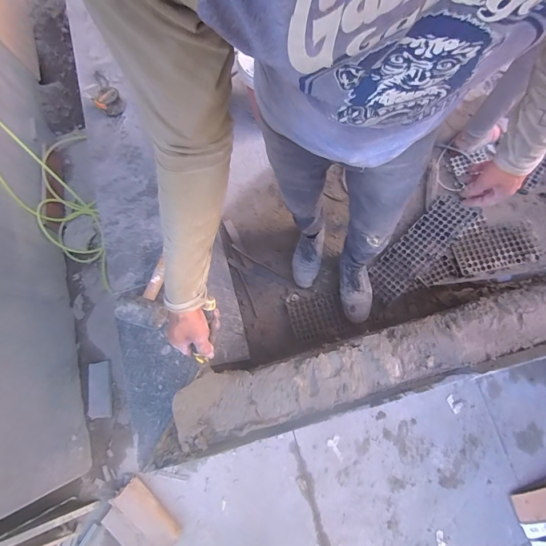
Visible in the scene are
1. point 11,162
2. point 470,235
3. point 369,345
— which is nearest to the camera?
point 369,345

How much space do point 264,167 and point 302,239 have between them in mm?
439

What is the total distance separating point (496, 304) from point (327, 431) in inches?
25.25

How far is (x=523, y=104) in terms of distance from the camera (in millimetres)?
476

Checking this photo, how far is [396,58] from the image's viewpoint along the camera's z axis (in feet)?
0.836

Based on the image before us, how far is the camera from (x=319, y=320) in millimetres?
1285

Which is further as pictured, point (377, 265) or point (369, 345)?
point (377, 265)

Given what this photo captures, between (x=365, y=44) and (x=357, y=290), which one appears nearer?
(x=365, y=44)

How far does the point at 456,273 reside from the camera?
1.292 meters

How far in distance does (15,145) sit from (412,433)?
1714 millimetres

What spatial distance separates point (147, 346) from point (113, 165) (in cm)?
51.3

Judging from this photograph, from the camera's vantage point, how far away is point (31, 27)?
1.561m

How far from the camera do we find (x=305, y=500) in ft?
3.308

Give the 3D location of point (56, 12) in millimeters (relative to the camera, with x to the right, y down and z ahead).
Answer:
(-1135, -1366, 1667)

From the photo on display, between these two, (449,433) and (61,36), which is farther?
(61,36)

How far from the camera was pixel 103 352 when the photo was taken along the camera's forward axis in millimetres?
1178

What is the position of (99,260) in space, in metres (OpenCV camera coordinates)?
(-0.692, -0.049, 1.267)

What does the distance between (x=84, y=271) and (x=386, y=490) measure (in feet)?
4.375

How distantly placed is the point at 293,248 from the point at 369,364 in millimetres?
819

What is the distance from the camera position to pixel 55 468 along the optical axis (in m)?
0.951

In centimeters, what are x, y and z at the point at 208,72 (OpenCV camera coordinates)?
(-5.5, -17.3, 27.3)

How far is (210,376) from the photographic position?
567 millimetres

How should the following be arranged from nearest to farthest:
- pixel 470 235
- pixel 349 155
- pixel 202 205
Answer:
pixel 202 205, pixel 349 155, pixel 470 235
